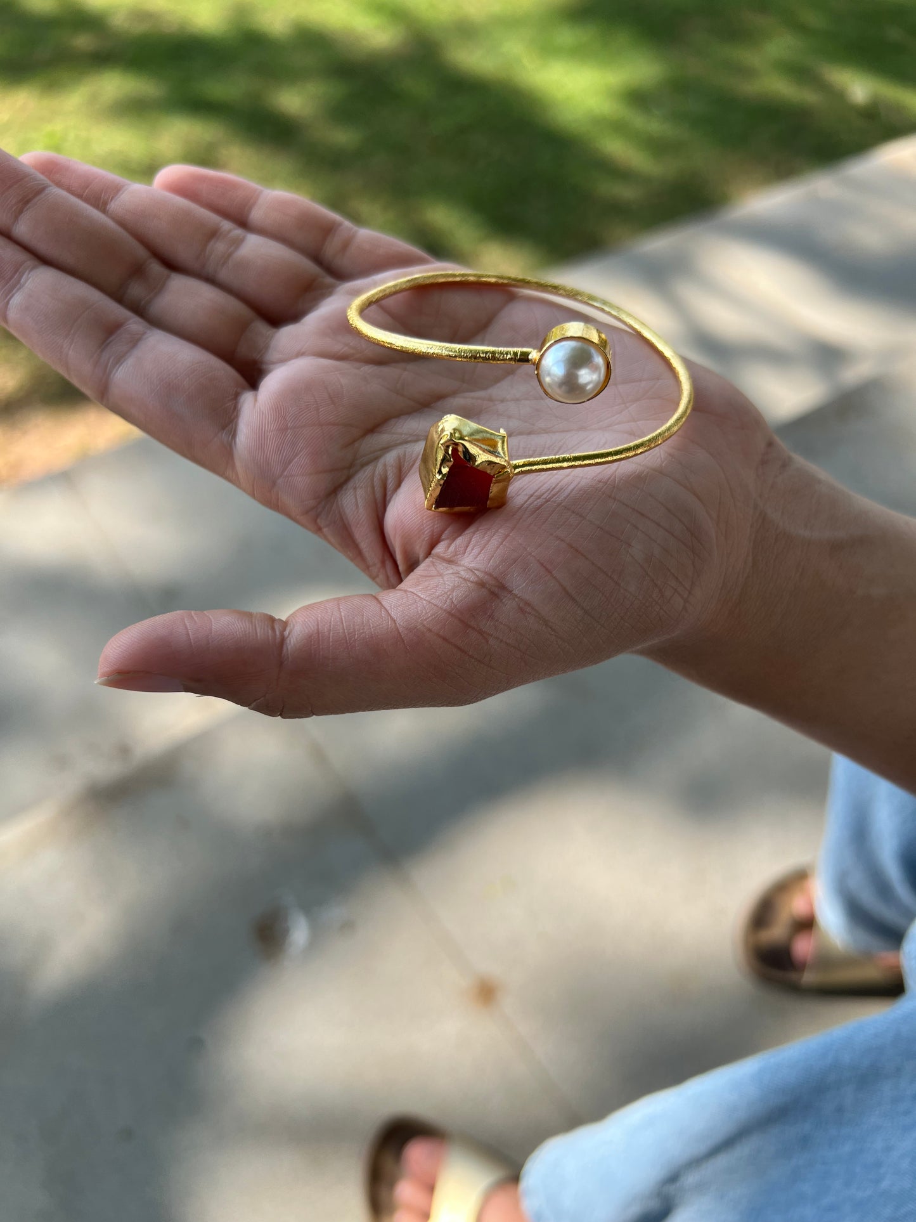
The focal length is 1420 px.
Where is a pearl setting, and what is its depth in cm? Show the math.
Pixel: (573, 363)
Endpoints: (561, 402), (586, 324)
Size in the image = √((586 − 561)² + (402 − 324)²) = 82 px
Real size ≈ 1.6 cm
Distance from the camera = focal length × real size ÷ size in the image = 1420 × 1.6 ÷ 82 = 27.7 cm
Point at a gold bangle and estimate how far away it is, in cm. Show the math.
Pixel: (483, 450)
Endpoints: (359, 333), (689, 374)
Size in the image = √((689 − 359)² + (374 − 333)²) = 333 px
Real size ≈ 6.2 cm
Distance from the camera = focal length × real size ÷ size in the image = 1420 × 6.2 ÷ 333 = 26.4 cm
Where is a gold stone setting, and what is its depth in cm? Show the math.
Pixel: (464, 467)
Endpoints: (457, 416), (471, 512)
Size in the image = √((471 − 457)² + (512 − 416)²) = 97 px
Real size ≈ 1.7 cm
Distance from the camera = focal length × real size ÷ size in the image = 1420 × 1.7 ÷ 97 = 24.9 cm
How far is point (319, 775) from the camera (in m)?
0.35
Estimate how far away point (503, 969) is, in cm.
32.1
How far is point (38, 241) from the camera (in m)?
0.28
